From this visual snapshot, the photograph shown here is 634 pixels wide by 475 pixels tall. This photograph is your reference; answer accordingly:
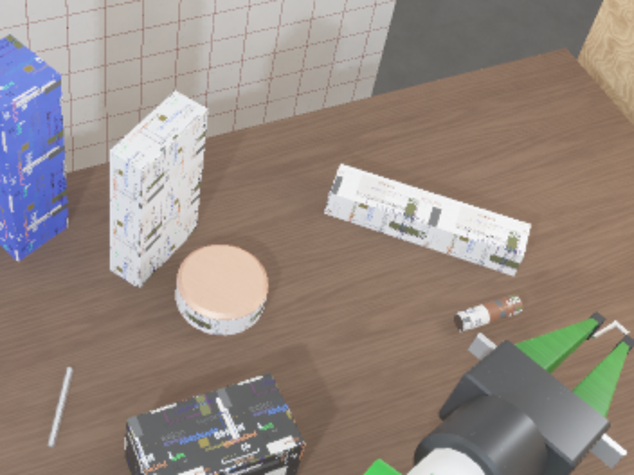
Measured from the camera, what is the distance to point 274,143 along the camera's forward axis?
3.799ft

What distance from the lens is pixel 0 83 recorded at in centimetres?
86.6

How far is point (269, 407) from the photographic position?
2.891ft

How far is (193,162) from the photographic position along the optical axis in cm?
97.1

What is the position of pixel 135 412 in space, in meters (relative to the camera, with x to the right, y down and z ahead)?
(-0.159, 0.154, 0.941)

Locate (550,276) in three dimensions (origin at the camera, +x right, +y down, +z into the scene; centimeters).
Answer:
(22.8, 3.7, 110.3)

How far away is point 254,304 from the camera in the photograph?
988mm

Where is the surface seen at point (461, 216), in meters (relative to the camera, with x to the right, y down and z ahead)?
(0.141, -0.021, 1.086)

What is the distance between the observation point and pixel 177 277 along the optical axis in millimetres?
996

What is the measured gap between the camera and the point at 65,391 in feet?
3.073

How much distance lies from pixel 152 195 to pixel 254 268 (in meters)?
0.137

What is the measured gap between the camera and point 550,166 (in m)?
1.195

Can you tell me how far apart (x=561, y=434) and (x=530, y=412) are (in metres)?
0.024

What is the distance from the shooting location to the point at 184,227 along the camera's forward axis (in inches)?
40.93
